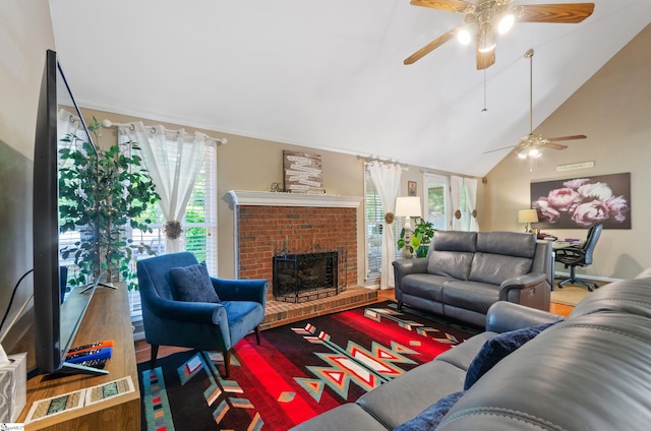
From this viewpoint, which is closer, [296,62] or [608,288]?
[608,288]

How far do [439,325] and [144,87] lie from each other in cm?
380

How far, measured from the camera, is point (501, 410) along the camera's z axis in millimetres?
329

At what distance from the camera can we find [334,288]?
390 cm

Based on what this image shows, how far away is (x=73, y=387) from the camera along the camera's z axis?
0.86 metres

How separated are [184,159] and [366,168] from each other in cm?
272

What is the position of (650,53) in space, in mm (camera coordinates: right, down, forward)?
(5215, -2604, 4453)

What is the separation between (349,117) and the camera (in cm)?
374

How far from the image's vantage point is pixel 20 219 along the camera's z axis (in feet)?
3.98

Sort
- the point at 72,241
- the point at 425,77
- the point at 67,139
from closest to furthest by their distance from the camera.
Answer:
1. the point at 67,139
2. the point at 72,241
3. the point at 425,77

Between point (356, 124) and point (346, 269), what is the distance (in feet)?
6.89

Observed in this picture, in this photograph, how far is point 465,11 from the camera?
6.32ft

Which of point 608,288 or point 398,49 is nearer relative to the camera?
point 608,288

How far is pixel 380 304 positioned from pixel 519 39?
388cm

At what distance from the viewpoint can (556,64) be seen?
435 cm

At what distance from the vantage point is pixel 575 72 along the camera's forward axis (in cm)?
478

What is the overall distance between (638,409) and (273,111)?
343 centimetres

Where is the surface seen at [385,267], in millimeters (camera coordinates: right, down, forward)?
(986, 868, 4598)

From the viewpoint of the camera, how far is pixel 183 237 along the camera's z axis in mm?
2990

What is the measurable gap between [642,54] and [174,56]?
274 inches

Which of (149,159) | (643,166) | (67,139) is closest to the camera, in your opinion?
(67,139)

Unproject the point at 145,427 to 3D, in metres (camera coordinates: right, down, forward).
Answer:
(-1.01, 1.19, 1.56)

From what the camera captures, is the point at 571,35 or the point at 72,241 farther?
the point at 571,35
